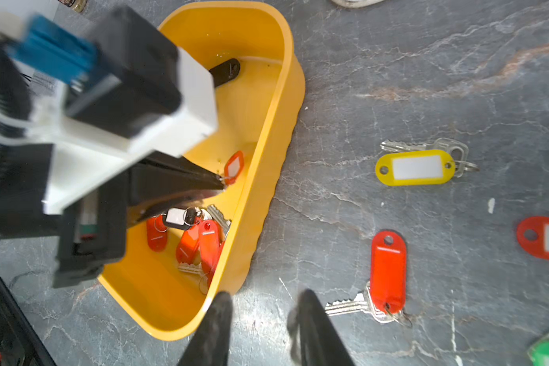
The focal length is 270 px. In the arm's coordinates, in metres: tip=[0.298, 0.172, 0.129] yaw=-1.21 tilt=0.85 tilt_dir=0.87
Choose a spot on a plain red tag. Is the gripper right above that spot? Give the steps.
Plain red tag: at (387, 272)
Spot straight below the gripper: (344, 257)
Error right in the picture: about 0.029 m
Error up in the picture: about -0.006 m
Picture right, in the arm's axes = (cos(yaw), sin(yaw)) = (cos(-1.21), sin(-1.21)) = (0.353, -0.936)
Picture up, in the arm's axes = (-sin(yaw), cos(yaw)) = (0.936, 0.353)
Move = error right * picture right + error up * picture up = 0.029 * (0.353, -0.936) + (-0.006) * (0.936, 0.353) = (0.005, -0.029) m
New position = tip + move = (0.298, 0.172) + (0.005, -0.029) = (0.303, 0.143) m
Distance to move = sqrt(0.005^2 + (-0.029)^2) = 0.029 m
Lined up (within 0.02 m)? 0.029 >= 0.02, so no
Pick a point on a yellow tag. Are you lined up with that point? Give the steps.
Yellow tag: at (414, 166)
Spot straight below the gripper: (344, 257)
Error right in the picture: about 0.052 m
Error up in the picture: about 0.059 m
Picture right, in the arm's axes = (cos(yaw), sin(yaw)) = (cos(-1.21), sin(-1.21)) = (0.353, -0.936)
Picture up, in the arm's axes = (-sin(yaw), cos(yaw)) = (0.936, 0.353)
Move = error right * picture right + error up * picture up = 0.052 * (0.353, -0.936) + 0.059 * (0.936, 0.353) = (0.074, -0.028) m
New position = tip + move = (0.298, 0.172) + (0.074, -0.028) = (0.372, 0.144) m
Distance to move = sqrt(0.074^2 + (-0.028)^2) = 0.079 m
Lined up (within 0.02 m)? 0.079 >= 0.02, so no
